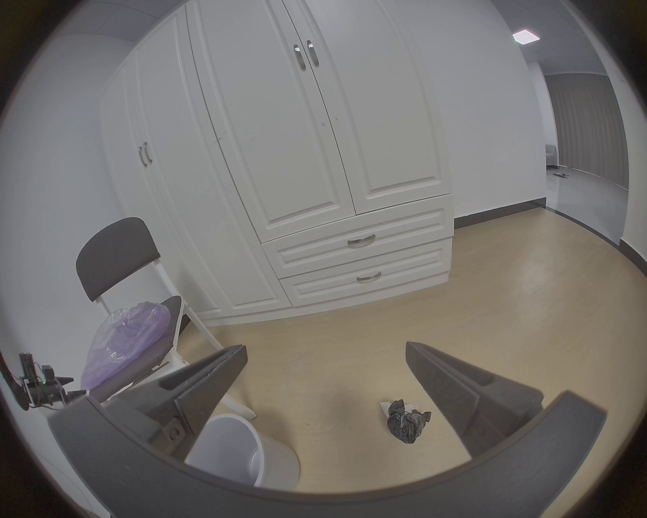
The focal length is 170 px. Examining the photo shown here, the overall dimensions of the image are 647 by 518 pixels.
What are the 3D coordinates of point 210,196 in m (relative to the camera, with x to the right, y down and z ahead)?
(-0.460, -0.254, 0.608)

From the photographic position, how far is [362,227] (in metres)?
0.645

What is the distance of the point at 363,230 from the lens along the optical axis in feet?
2.132

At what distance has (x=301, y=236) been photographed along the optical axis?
0.673 m

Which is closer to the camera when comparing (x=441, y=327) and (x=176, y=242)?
(x=441, y=327)

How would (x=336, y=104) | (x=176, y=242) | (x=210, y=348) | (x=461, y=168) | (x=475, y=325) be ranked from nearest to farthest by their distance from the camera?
1. (x=336, y=104)
2. (x=475, y=325)
3. (x=176, y=242)
4. (x=210, y=348)
5. (x=461, y=168)

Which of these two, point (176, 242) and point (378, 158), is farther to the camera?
point (176, 242)

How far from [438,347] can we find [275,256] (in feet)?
2.392

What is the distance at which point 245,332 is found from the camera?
908 millimetres

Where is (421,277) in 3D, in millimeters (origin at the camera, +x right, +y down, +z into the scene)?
(451, 84, 748)

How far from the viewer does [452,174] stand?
99.3 centimetres

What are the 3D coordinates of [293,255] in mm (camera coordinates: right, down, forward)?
(-126, -19, 715)

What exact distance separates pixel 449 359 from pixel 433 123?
0.723m

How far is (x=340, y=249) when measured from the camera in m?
0.691

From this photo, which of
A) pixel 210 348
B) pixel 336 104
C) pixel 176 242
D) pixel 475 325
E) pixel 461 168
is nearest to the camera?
pixel 336 104

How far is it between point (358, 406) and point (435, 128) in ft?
3.160

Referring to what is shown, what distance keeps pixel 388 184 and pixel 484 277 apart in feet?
2.291

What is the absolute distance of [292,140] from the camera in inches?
20.27

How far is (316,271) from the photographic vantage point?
29.66 inches

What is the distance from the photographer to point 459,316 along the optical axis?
23.20 inches

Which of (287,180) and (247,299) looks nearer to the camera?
(287,180)

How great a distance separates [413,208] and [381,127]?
309 millimetres

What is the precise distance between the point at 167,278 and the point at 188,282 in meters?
0.313
